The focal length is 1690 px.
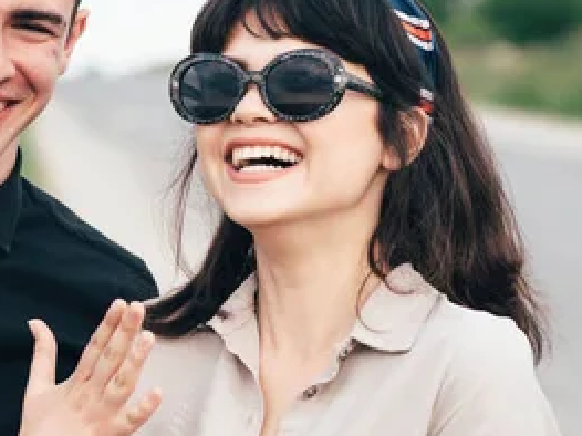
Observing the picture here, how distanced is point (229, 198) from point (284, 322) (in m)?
0.23

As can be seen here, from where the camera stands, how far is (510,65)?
1437 inches

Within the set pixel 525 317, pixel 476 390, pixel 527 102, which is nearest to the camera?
pixel 476 390

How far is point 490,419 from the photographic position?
2388mm

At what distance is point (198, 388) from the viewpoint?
2683 millimetres

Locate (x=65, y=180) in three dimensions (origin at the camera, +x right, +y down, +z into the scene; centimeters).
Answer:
(-193, -32, 1440)

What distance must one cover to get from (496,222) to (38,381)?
83cm

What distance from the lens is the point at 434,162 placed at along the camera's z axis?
281 cm

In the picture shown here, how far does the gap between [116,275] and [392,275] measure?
2.02ft

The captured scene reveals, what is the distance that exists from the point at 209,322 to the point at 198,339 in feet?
0.14

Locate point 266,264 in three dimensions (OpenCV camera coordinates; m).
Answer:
(-0.04, 0.07, 2.73)

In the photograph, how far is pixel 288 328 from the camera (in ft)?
8.86

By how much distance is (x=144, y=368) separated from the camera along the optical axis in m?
2.74

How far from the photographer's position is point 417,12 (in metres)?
2.73

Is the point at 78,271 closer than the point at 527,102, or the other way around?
the point at 78,271

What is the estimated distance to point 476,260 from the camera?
112 inches

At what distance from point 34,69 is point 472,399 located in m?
0.94

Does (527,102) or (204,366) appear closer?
(204,366)

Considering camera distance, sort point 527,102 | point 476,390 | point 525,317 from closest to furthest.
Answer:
point 476,390
point 525,317
point 527,102

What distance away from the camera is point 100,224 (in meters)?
11.1

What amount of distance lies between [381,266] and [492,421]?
1.33 feet

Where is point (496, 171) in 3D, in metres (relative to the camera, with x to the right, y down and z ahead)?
(0.35, -0.08, 2.91)
